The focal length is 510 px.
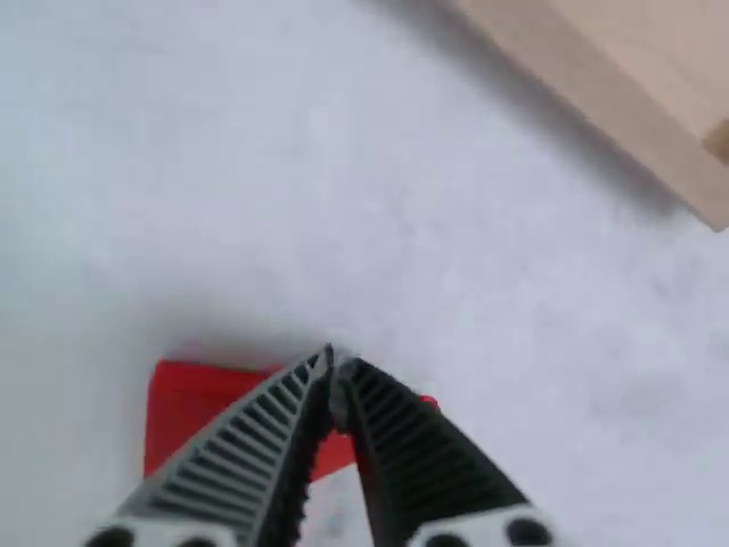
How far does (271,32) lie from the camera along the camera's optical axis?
88mm

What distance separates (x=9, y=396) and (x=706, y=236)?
0.171 meters

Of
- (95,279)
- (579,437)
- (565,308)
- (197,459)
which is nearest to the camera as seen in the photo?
(197,459)

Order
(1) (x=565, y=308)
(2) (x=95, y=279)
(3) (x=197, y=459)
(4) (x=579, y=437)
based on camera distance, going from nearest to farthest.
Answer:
(3) (x=197, y=459) → (2) (x=95, y=279) → (1) (x=565, y=308) → (4) (x=579, y=437)

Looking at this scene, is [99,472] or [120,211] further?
[99,472]

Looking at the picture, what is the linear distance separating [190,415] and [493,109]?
0.095 metres

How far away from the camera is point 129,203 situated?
101mm

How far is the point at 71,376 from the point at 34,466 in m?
0.034

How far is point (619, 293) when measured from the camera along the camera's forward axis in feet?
0.431

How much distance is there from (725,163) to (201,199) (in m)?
0.109

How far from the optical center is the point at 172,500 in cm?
8.0

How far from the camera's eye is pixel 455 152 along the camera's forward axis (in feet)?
0.342

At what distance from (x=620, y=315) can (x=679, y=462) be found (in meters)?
0.076

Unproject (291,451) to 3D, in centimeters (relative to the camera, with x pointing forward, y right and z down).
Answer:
(9.2, -1.3, 3.2)

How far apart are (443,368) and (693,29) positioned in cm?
9.1

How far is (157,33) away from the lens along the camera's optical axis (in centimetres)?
8.6

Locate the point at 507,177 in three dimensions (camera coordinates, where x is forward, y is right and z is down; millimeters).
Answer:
(109, 30, -20)

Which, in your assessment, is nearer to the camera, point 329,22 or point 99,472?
point 329,22

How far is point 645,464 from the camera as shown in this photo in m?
0.171

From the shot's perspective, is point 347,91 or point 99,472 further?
point 99,472

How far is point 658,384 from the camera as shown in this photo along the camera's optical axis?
0.152 metres

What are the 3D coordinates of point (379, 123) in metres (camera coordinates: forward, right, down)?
(0.099, 0.003, -0.029)

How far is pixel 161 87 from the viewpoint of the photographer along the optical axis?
0.091m
